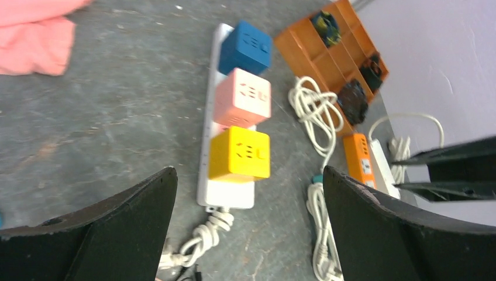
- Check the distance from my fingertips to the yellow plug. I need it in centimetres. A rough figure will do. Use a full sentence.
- The yellow plug is located 15 cm from the end effector's fingertips.
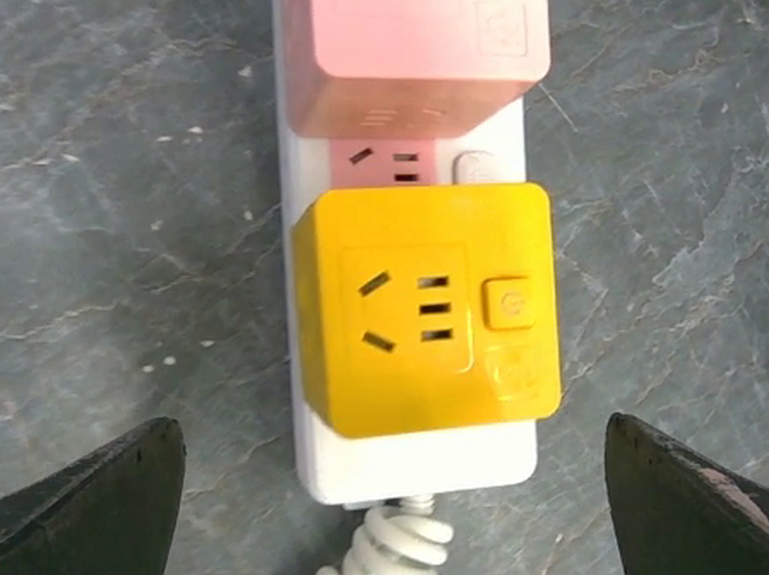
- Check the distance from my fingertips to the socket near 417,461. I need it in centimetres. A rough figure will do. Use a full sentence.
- The socket near 417,461 is located 9 cm from the end effector's fingertips.
